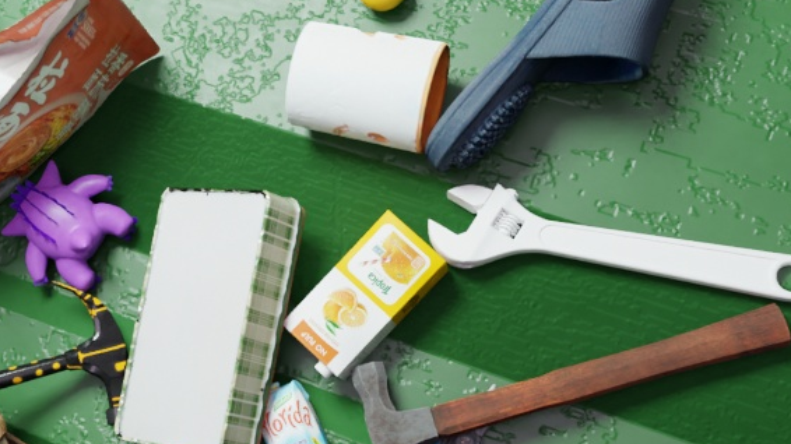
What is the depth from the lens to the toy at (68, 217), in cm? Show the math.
Edges: (11, 195), (135, 228)
Actual size parallel to the image plane ≈ 10.2 cm
Size in the image = √((135 - 11)² + (228 - 195)²) = 128 px
Focal length ≈ 1280 px
Distance from the camera = focal length · actual size / size in the image = 1280 · 10.2 / 128 = 102.0 cm
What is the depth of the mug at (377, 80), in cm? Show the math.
Edges: (288, 73), (444, 99)
Actual size parallel to the image plane ≈ 11.9 cm
Size in the image = √((444 - 288)² + (99 - 73)²) = 158 px
Distance from the camera = focal length · actual size / size in the image = 1280 · 11.9 / 158 = 96.4 cm
